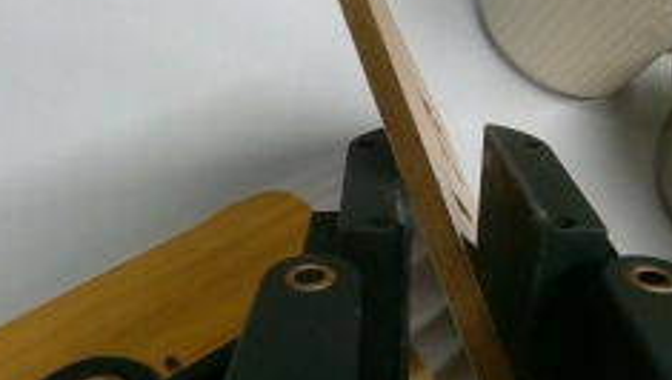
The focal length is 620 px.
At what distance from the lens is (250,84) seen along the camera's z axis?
0.222 m

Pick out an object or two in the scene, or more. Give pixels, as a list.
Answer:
- thin board (384, 38)

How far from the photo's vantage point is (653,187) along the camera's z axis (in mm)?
261

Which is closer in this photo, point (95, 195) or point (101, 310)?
point (101, 310)

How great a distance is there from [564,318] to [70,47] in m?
0.187

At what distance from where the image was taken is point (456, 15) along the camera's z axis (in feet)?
0.894

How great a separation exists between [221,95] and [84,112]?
0.044 metres

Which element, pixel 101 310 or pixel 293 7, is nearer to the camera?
pixel 101 310

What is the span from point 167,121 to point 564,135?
0.531ft

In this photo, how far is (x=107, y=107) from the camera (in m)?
0.202

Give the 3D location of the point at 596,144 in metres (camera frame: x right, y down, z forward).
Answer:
(0.114, -0.020, 0.263)

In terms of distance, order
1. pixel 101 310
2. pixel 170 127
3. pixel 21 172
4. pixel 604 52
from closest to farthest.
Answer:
1. pixel 101 310
2. pixel 21 172
3. pixel 170 127
4. pixel 604 52

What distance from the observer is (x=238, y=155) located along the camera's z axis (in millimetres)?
208

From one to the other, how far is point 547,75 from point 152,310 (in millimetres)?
184

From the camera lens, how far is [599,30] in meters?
0.231

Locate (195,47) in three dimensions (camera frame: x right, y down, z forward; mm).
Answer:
(-49, -51, 223)

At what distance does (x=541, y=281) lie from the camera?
74 millimetres

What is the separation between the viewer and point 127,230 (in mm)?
187
